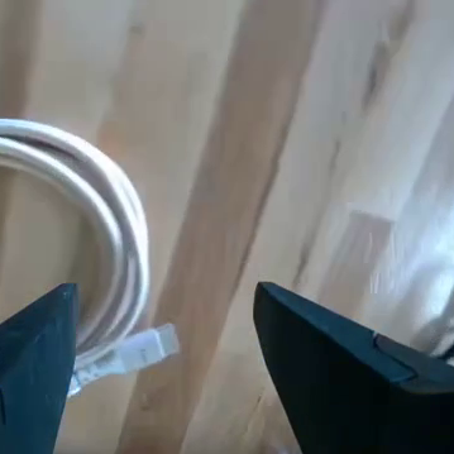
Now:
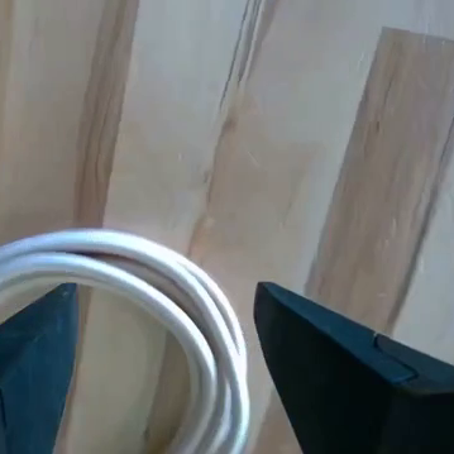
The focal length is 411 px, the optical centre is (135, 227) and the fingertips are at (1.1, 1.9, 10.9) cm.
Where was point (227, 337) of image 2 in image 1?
[133, 220]
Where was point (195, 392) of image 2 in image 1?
[105, 271]
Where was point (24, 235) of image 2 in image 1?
out of view
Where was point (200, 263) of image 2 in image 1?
[111, 155]
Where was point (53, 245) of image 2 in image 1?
out of view
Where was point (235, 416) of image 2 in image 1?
[137, 289]
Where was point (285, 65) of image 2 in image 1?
out of view
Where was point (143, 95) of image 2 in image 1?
out of view
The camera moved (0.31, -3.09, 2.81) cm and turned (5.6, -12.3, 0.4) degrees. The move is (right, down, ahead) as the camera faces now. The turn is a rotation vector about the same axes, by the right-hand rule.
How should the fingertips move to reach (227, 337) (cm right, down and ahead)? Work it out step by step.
Same point in image 1: (133, 220)
Lens distortion: small
Without the rotation = (133, 220) rotated by (-5.6, 12.3, -0.4) degrees = (223, 260)
Shift in y = 260 - 337 = -77 px
Pixels from centre = 260 - 227 = 33 px
Depth = (focal length * move down - pixels from centre * move ahead) / shift = (411 * (-3.09) - 33 * 2.81) / (-77) = (-1269.99 - 92.73) / (-77) = -1362.72 / (-77) = 17.7 cm
Right of the camera = (x - centre x) * depth / focal length = (227 - 135) * 17.7 / 411 = 4.0 cm
Down from the camera = (y - centre y) * depth / focal length = (337 - 227) * 17.7 / 411 = 4.7 cm
Offset = (right, down, depth) - fingertips = (4.0, 4.7, 17.7) - (1.1, 1.9, 10.9) = (2.9, 2.8, 6.8) cm
Between the fingers? no
